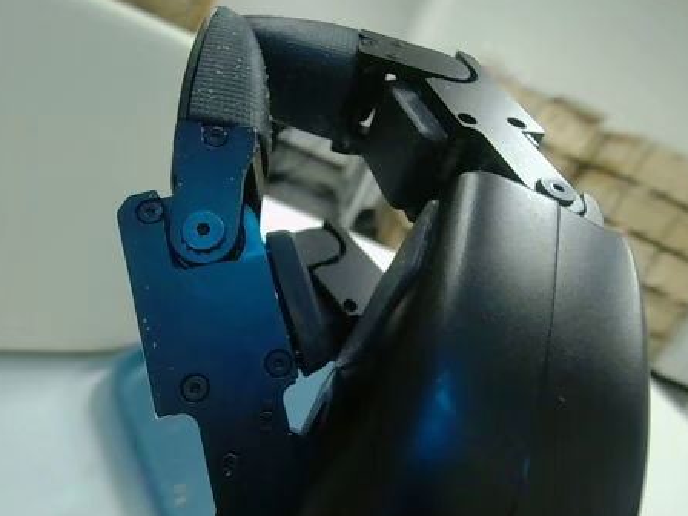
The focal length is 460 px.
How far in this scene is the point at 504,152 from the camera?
9.1cm

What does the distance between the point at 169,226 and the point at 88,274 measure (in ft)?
0.53

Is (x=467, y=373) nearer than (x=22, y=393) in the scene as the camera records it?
Yes

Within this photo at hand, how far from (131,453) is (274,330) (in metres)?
0.16

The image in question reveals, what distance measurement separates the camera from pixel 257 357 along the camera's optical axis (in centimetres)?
7.0

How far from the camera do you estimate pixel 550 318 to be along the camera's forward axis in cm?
6.2

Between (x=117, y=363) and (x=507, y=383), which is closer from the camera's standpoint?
(x=507, y=383)

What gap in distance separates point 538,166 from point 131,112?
159 mm

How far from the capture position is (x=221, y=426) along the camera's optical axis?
2.66 inches

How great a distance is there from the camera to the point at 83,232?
0.20 metres

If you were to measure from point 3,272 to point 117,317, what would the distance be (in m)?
0.05

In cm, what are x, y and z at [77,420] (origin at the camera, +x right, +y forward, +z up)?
(-11.5, 19.1, -7.0)

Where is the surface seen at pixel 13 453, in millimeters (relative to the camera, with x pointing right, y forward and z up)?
(-125, 164, -74)

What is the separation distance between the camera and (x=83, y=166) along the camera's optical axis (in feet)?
0.60

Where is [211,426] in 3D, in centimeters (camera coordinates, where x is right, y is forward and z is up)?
(-2.0, 6.7, -2.5)

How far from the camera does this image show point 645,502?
0.35m

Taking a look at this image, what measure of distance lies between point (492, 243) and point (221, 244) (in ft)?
0.13

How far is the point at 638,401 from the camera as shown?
0.06 meters

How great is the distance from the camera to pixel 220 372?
0.07 m

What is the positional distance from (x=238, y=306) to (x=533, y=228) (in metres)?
0.05
